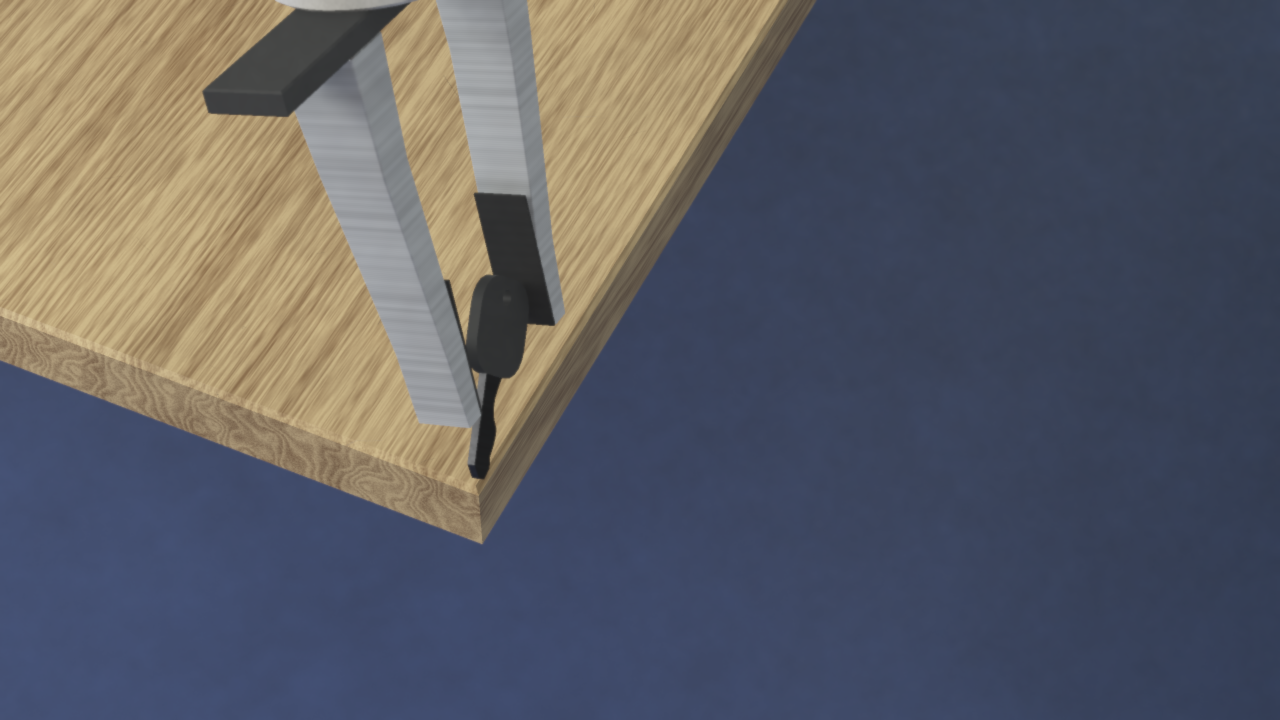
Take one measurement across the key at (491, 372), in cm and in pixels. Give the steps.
True span ~ 5.0 cm
Endpoints: (477, 478), (504, 276)
Span in the image = sqrt((504 - 477)**2 + (478 - 276)**2) = 204 px
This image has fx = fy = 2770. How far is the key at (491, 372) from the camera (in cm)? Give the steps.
Distance = focal length * true span / span in the image = 2770 * 5.0 / 204 = 67.9 cm
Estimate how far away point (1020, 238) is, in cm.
182.5
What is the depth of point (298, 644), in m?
1.62
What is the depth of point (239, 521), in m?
1.68
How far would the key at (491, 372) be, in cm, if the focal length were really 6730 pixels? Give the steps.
Distance = focal length * true span / span in the image = 6730 * 5.0 / 204 = 165.0 cm
